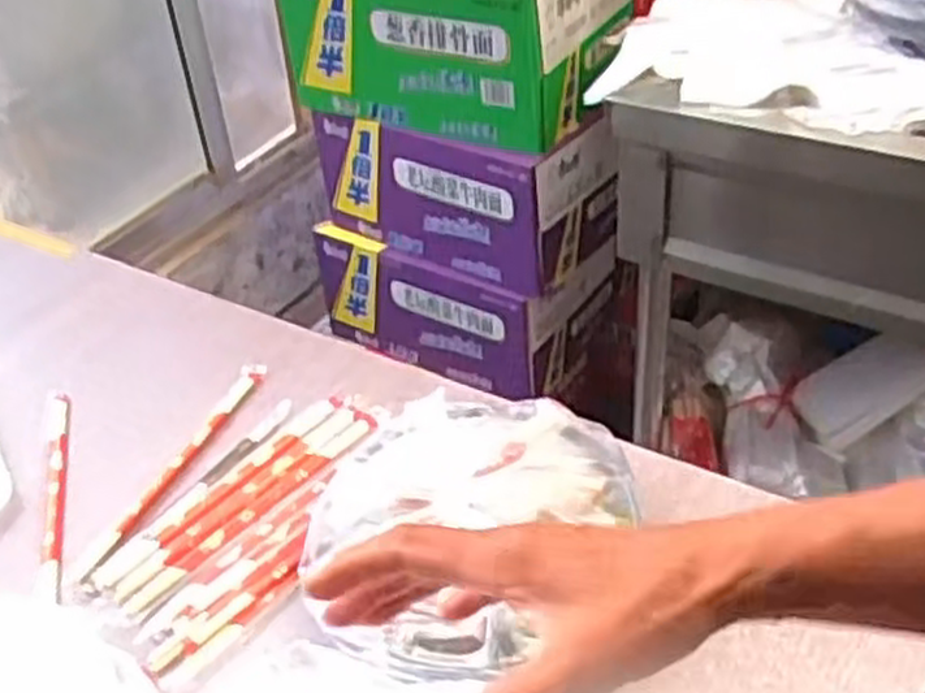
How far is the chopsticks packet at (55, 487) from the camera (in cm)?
79.1
